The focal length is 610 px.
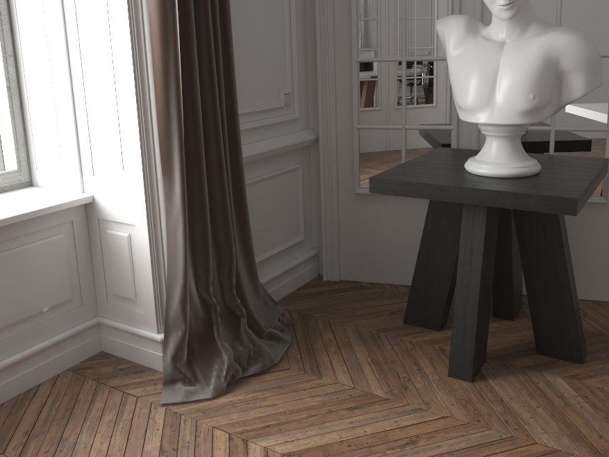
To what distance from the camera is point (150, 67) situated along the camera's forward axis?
220cm

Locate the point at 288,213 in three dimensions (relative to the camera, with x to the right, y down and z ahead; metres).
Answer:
(-0.08, -0.08, 3.15)

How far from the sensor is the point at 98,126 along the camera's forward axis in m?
2.36

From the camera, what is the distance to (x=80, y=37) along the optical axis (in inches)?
90.5

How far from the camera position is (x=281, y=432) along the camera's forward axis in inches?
82.9

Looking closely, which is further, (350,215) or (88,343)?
(350,215)

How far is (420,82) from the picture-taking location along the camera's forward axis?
293 cm

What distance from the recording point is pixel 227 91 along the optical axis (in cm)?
245

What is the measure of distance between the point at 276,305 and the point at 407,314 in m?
0.60

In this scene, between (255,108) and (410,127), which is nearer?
(255,108)

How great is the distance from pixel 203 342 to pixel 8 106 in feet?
4.10

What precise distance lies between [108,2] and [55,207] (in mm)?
791

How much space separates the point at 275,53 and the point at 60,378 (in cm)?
169

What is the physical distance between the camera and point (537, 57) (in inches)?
84.3

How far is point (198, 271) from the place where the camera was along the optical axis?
2429 millimetres

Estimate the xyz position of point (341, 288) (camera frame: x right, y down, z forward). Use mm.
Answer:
(197, 313, 3252)

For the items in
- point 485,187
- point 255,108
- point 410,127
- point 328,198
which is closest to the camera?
point 485,187

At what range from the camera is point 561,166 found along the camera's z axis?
7.95ft

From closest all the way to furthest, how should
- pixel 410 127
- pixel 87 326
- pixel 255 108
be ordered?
1. pixel 87 326
2. pixel 255 108
3. pixel 410 127

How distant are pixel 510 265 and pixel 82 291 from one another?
182 centimetres

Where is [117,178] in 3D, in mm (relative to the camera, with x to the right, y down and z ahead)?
(-726, -196, 2388)

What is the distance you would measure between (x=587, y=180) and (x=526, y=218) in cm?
29

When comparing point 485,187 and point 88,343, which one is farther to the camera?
point 88,343
